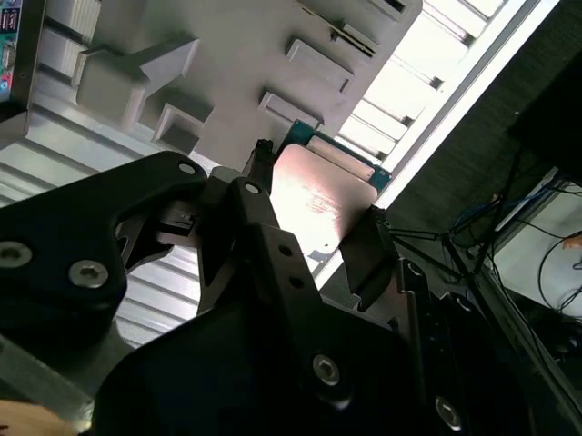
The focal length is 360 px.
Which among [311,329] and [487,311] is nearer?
[311,329]

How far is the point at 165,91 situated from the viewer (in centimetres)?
31.6

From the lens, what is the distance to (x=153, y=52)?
220 mm

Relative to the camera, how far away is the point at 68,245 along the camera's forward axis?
0.215 ft

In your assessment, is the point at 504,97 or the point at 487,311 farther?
the point at 504,97

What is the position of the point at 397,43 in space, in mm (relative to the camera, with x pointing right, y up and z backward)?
(88, 141, -291)

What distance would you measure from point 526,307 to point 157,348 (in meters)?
1.83

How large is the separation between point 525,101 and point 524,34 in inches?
40.69

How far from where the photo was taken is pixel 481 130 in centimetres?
119.0

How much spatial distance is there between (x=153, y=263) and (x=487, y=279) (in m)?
1.02

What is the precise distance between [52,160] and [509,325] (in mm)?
1145

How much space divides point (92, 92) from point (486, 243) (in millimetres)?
1175

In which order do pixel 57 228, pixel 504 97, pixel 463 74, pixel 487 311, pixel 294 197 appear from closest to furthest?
1. pixel 57 228
2. pixel 294 197
3. pixel 463 74
4. pixel 487 311
5. pixel 504 97

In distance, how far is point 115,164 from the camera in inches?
14.21

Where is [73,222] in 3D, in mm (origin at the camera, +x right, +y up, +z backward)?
(-43, -1, -71)

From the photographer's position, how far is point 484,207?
1212 mm

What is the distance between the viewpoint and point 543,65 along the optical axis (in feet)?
3.53

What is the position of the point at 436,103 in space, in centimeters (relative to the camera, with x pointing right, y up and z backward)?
(13.2, 10.2, -32.3)

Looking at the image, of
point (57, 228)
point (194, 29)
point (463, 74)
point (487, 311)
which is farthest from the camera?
point (487, 311)

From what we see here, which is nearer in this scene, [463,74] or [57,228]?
[57,228]

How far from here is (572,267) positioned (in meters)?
1.33

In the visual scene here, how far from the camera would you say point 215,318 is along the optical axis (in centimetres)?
7.1
